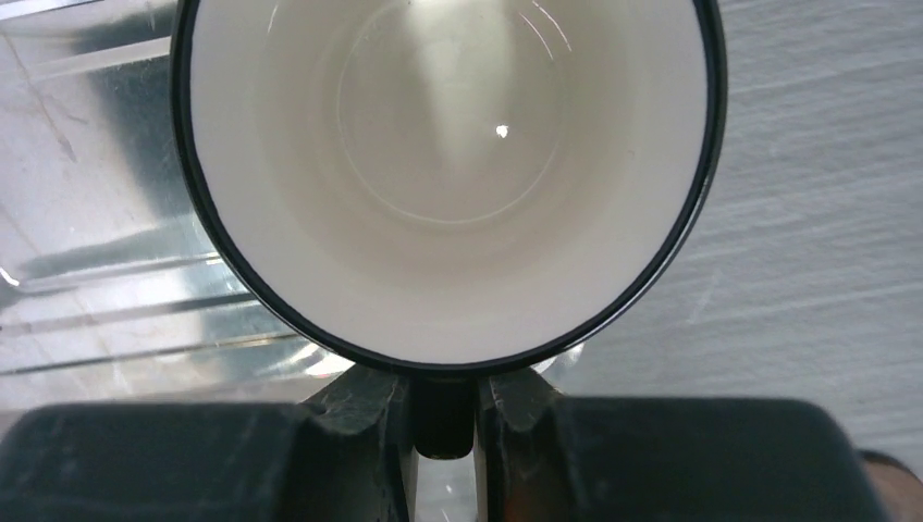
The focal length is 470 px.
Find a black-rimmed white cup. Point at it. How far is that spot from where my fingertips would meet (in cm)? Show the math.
Where the fingertips would meet: at (446, 324), depth ≈ 14.9 cm
Black-rimmed white cup: at (450, 151), depth ≈ 15.8 cm
Ahead = object depth − fingertip depth = 15.8 − 14.9 = 0.9 cm
Right of the fingertips ≈ 0.1 cm
Down from the fingertips ≈ -5.7 cm
Total distance = √(ahead² + right² + down²) = √(0.9² + 0.1² + (-5.7)²) = 5.8 cm
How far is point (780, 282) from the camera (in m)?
0.209
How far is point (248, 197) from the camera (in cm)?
9.0
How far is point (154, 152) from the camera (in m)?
0.194
